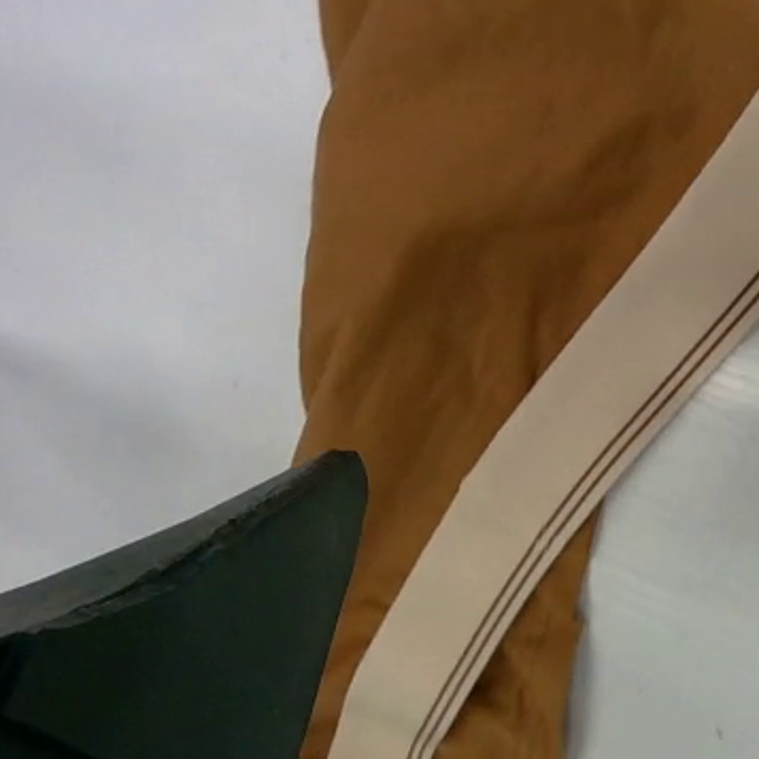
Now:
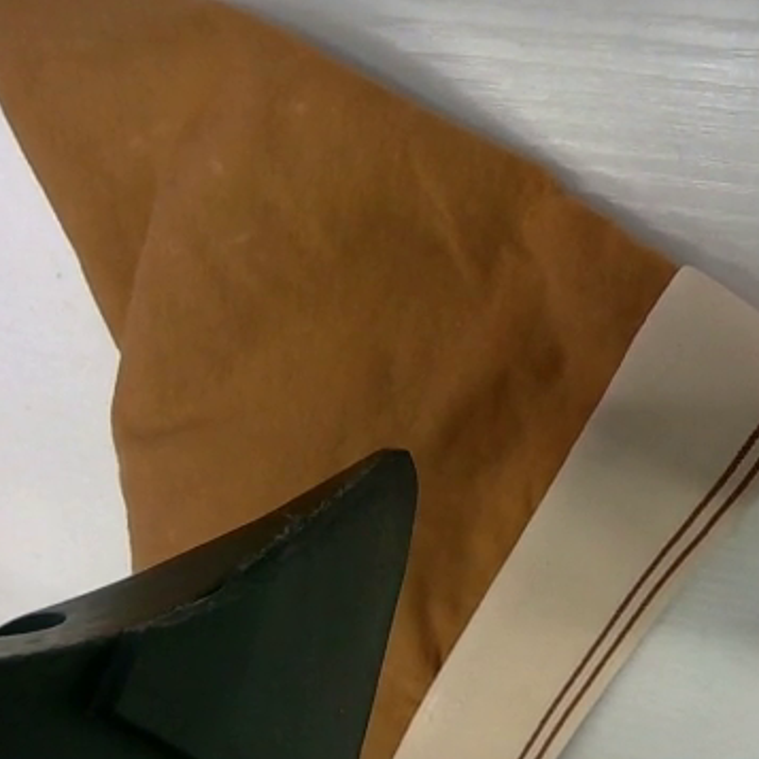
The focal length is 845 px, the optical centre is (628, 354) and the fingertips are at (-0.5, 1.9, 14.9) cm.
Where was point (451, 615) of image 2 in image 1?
[555, 333]
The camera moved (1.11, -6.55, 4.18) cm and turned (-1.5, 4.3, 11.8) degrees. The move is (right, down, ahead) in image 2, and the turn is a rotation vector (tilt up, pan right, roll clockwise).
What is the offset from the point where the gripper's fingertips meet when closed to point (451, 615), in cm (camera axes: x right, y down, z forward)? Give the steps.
In image 1: (555, 333)
Lens distortion: small
Corrected for the turn = (555, 333) rotated by (1.5, -4.3, -11.8) degrees = (486, 333)
Parallax in y = 333 - 615 = -282 px
Pixels from centre = 333 - 354 = -21 px
Depth = (focal length * move down - pixels from centre * move ahead) / parallax = (845 * (-6.55) - (-21) * 4.18) / (-282) = (-5534.75 - (-87.78)) / (-282) = -5446.97 / (-282) = 19.3 cm
Right of the camera = (x - centre x) * depth / focal length = (451 - 628) * 19.3 / 845 = -4.0 cm
Down from the camera = (y - centre y) * depth / focal length = (615 - 354) * 19.3 / 845 = 6.0 cm
From the fingertips = (right, down, depth) - fingertips = (-4.0, 6.0, 19.3) - (-0.5, 1.9, 14.9) = (-3.5, 4.1, 4.4) cm
Between the fingers? no
